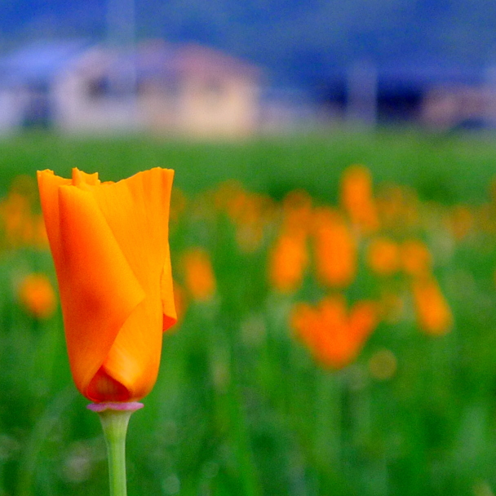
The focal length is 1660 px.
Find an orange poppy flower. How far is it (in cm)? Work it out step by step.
Pixel: (111, 276)
Edges: (96, 174), (121, 400)
Span in the image = sqrt((121 - 96)^2 + (400 - 174)^2) = 227 px
Actual span: about 4.0 cm
Depth = focal length * actual span / span in the image = 1660 * 4.0 / 227 = 29.3 cm
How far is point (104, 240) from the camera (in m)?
0.284
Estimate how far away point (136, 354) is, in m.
0.292
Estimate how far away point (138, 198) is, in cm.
28.7
